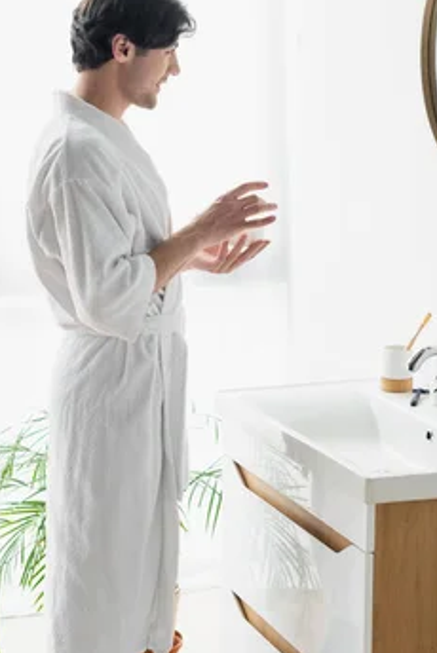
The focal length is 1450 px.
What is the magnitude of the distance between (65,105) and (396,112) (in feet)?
2.83

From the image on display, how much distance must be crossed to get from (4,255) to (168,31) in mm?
1365

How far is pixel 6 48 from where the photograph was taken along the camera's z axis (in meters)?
3.71

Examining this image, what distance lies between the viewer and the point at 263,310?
402cm

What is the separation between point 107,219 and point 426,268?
0.83m

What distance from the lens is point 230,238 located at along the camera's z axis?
262 centimetres

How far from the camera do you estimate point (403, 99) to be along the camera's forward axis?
308 cm

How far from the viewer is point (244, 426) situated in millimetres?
2746

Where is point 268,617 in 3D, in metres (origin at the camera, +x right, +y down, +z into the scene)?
(0.09, 0.54, 2.68)

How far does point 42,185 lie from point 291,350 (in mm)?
1572

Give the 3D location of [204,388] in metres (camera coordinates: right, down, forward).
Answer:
(-0.04, 0.17, 4.00)

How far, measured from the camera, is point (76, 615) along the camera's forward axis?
8.43 ft

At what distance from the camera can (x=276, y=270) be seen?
4.01 metres

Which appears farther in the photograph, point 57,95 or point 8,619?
point 8,619

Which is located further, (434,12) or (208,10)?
(208,10)

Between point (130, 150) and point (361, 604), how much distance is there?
89cm

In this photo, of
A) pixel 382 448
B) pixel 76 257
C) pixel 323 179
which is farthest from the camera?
pixel 323 179

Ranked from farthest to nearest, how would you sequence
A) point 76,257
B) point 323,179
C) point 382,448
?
point 323,179 > point 382,448 > point 76,257

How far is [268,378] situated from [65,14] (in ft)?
3.75

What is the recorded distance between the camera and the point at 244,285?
400 cm

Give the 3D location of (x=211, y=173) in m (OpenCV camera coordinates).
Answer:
(-0.02, -0.41, 3.90)

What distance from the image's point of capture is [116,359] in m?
2.54

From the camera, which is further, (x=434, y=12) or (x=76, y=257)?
(x=434, y=12)
